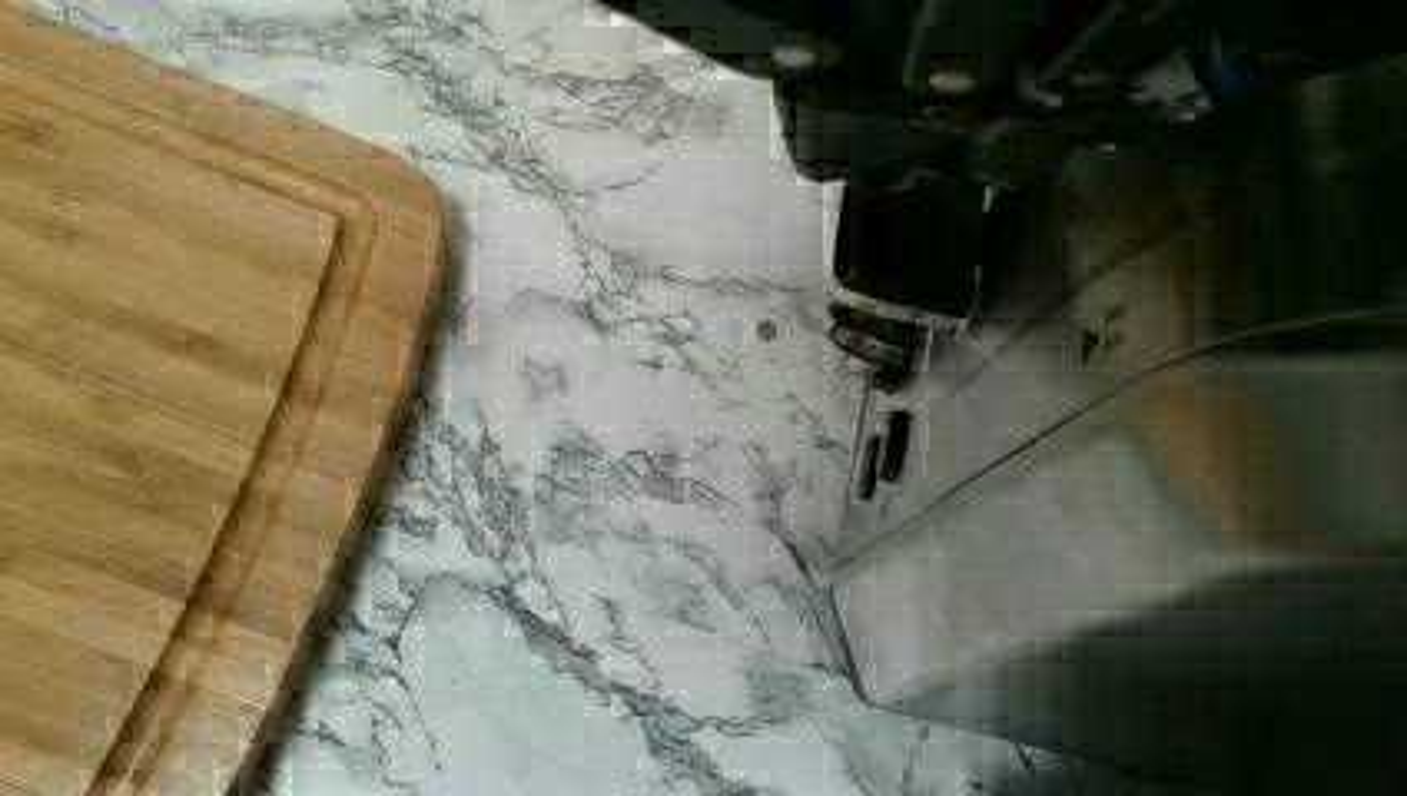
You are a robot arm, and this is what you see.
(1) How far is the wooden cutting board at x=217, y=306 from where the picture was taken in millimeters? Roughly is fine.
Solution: 249
